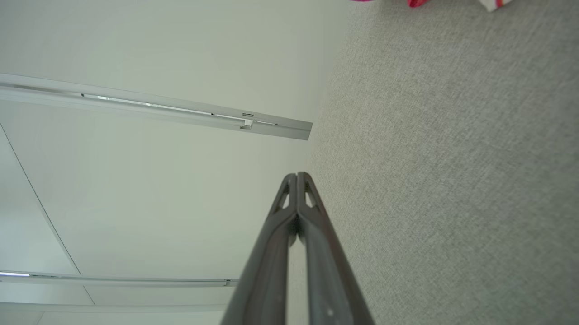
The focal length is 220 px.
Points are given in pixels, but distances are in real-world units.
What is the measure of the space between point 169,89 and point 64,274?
120.5 cm

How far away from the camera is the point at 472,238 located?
0.124 meters

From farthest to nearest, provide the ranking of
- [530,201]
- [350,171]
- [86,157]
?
[86,157], [350,171], [530,201]

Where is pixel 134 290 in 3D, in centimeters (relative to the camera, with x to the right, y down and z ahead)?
(-85.8, 71.8, 120.2)

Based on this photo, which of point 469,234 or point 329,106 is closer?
point 469,234

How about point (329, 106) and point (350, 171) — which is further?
point (329, 106)

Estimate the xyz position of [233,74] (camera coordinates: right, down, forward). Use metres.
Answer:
(-0.165, -0.259, 0.664)

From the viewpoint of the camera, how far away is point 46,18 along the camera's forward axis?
53.4 cm

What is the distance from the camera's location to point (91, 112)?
26.76 inches

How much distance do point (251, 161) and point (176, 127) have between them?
27.8cm

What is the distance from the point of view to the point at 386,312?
0.179 metres

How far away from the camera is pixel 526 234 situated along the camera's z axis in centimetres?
10.1

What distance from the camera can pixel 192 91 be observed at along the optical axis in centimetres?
68.0

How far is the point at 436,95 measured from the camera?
0.155m

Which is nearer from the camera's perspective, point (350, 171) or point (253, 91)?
point (350, 171)

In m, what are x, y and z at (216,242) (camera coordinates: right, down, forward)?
(-0.351, 0.393, 1.074)

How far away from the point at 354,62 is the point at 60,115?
89.6 cm

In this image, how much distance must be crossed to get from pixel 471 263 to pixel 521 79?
10.2 cm

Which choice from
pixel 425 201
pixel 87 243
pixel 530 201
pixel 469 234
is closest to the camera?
pixel 530 201

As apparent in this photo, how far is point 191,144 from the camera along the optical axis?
30.64 inches

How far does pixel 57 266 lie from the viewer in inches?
40.88

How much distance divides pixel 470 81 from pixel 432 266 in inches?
4.76

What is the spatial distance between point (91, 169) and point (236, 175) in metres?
0.521
